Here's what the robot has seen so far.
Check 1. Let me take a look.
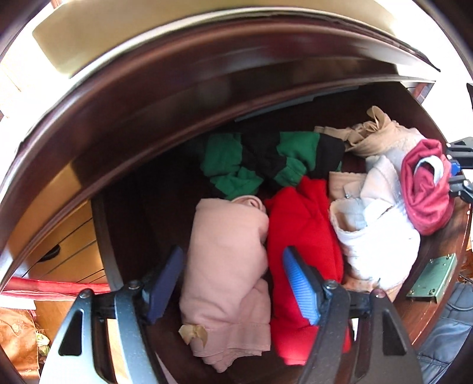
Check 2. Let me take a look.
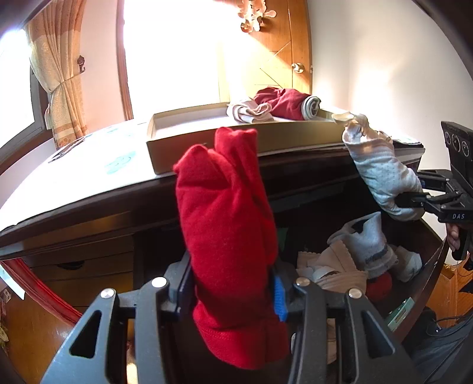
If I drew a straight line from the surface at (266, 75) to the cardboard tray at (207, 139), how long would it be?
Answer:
1125 mm.
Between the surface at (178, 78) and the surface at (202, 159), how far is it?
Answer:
1426 mm.
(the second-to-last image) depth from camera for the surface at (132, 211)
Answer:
135 mm.
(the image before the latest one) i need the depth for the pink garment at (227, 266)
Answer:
118 mm.
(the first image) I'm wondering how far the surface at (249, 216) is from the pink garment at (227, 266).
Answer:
38 mm.
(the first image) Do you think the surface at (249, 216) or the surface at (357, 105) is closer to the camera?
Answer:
The surface at (249, 216).
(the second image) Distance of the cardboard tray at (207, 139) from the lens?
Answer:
174 mm.
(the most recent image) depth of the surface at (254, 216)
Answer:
90 mm.
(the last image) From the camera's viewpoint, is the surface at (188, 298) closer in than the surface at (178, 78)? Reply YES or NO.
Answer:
YES.
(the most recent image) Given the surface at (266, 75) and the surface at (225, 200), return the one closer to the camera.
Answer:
The surface at (225, 200).
